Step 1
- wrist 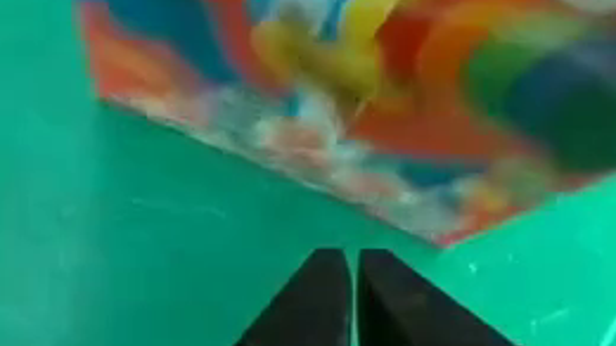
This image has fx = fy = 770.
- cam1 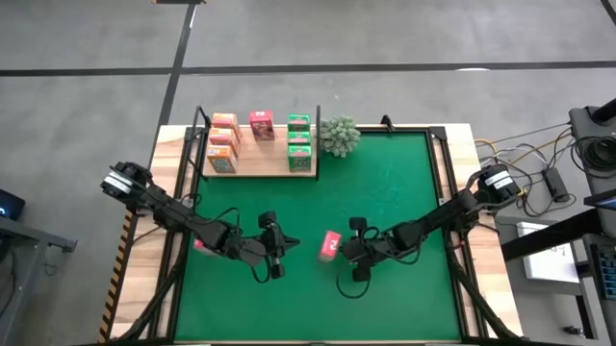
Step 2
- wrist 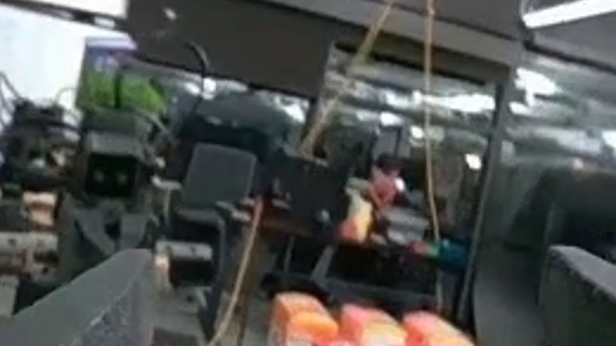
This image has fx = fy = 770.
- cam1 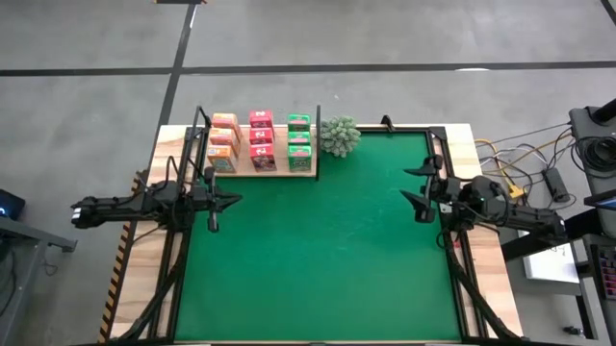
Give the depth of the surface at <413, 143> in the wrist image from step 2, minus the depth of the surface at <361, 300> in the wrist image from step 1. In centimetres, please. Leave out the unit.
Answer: 430.4
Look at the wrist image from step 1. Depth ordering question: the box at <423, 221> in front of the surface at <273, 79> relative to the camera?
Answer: no
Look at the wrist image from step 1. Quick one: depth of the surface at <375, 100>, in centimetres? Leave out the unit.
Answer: 10.3
